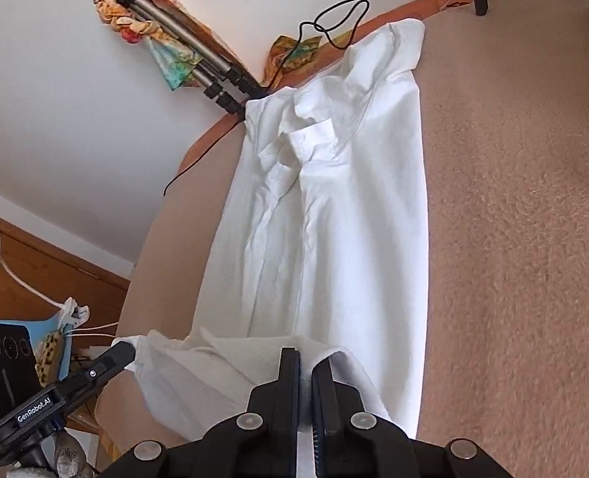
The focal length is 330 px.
> point <338, 256> vs point <424, 370>, which is further away
Point <338, 256> is the more distant one.
> Which of point <214, 475> and point <235, 305> is at the greater distance from the camera?
Point <235, 305>, I'd say.
> please estimate depth for point <336, 242>
Measure in m.
Maybe 0.195 meters.
> Distance to point <383, 5> exceeds distance to point <520, 77> by how much (m)?
Around 0.187 meters deeper.
> What is the true 3D distance from point <383, 5> to point <520, 77> (m)?
I get 0.284 meters.
> Could you tell me how far apart point <214, 475> and point <235, 305> really are (m)?
approx 0.195 meters
